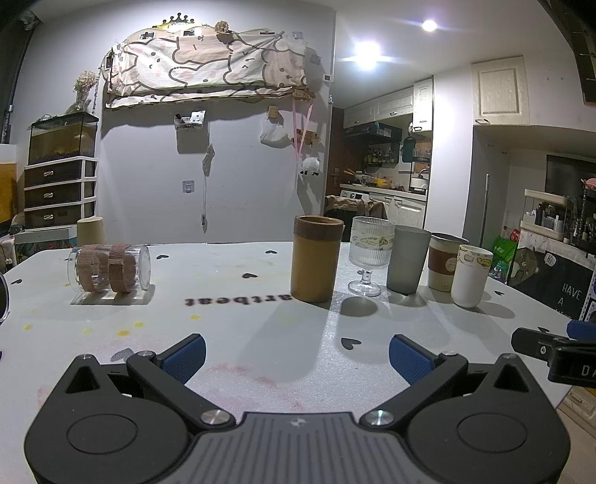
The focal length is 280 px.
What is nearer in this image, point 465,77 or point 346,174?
point 465,77

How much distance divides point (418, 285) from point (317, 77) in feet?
3.922

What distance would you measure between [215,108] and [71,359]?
1.206 metres

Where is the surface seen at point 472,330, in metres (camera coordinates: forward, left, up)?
(0.343, -0.258, -0.086)

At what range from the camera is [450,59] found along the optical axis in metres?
1.291

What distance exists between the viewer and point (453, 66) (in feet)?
4.494

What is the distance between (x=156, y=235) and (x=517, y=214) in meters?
2.403

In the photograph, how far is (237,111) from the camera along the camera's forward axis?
1103mm

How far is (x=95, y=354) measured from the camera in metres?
0.229

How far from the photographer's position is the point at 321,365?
0.268 m

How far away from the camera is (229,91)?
3.371 ft

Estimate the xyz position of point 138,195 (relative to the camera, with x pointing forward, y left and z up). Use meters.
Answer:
(1.095, 0.726, 0.352)

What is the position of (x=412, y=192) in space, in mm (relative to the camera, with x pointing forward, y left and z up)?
(2213, -1004, 691)

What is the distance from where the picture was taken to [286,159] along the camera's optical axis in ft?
4.098

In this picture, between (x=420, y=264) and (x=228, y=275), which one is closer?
(x=420, y=264)

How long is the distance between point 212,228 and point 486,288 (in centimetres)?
113.4

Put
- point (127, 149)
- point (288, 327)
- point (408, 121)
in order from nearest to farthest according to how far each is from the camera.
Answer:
point (288, 327)
point (127, 149)
point (408, 121)

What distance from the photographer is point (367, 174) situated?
10.852 feet

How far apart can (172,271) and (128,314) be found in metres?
0.175

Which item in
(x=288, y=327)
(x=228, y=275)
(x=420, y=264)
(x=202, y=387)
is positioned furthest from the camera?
(x=228, y=275)

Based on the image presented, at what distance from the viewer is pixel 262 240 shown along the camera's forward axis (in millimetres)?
1350

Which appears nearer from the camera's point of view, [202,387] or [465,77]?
[202,387]

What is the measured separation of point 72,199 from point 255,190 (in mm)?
841
